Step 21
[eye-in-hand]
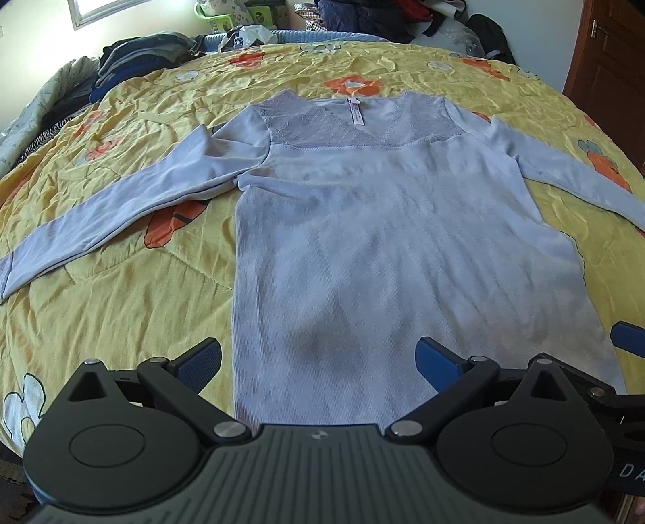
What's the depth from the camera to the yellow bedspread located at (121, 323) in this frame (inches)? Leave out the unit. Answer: 7.5
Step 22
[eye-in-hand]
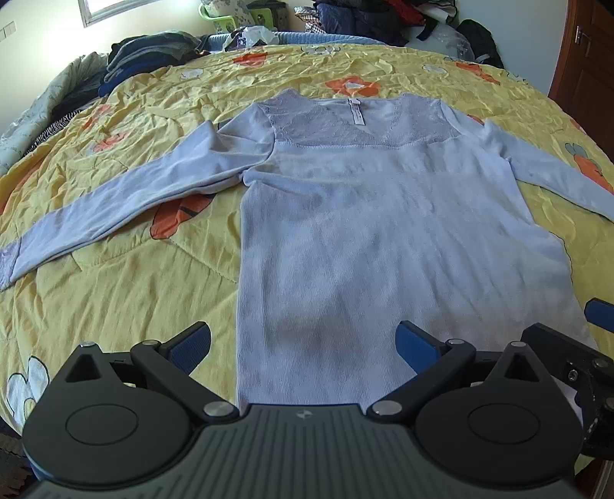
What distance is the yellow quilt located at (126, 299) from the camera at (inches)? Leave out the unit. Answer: 7.7
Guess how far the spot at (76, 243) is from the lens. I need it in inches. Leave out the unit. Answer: 8.8
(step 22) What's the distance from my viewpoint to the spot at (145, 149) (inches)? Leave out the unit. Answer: 12.9
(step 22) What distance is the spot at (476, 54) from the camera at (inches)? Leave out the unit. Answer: 46.1
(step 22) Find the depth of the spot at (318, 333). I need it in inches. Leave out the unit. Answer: 6.8
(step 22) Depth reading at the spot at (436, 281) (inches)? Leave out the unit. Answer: 7.3
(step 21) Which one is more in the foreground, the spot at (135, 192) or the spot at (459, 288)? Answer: spot at (459, 288)
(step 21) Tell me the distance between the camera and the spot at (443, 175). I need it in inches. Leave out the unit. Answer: 10.4
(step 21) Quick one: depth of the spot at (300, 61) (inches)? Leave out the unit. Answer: 20.2
